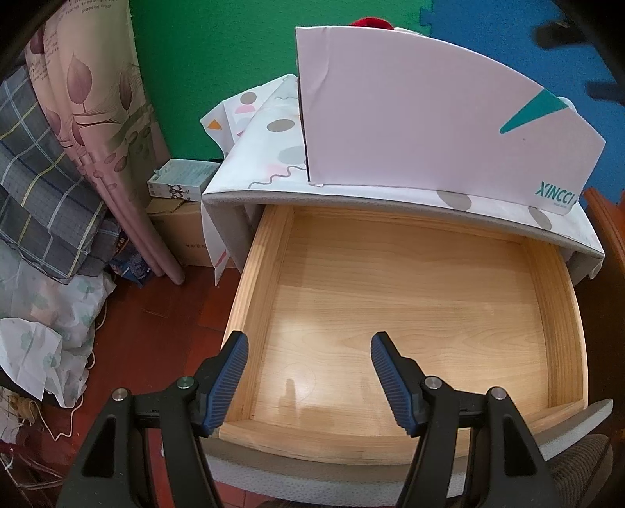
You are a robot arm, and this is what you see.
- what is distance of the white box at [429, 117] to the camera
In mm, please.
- 111 mm
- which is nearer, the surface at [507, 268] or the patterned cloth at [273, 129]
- the patterned cloth at [273, 129]
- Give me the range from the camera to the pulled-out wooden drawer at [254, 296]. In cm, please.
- 20.7 cm
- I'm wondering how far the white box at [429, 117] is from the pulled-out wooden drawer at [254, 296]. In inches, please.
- 7.6 in
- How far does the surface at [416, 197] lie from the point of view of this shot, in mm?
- 157 mm
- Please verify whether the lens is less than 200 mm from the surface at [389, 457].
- yes
